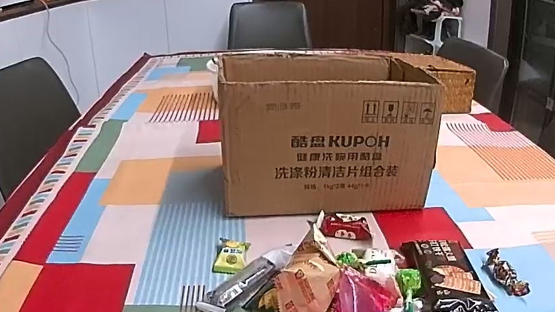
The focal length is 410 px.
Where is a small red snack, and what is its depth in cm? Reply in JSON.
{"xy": [340, 225], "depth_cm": 39.3}
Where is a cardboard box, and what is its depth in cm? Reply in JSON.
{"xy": [333, 132], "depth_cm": 38.3}
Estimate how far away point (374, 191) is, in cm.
41.7
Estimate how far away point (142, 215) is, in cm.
45.7
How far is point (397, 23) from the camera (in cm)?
219.3
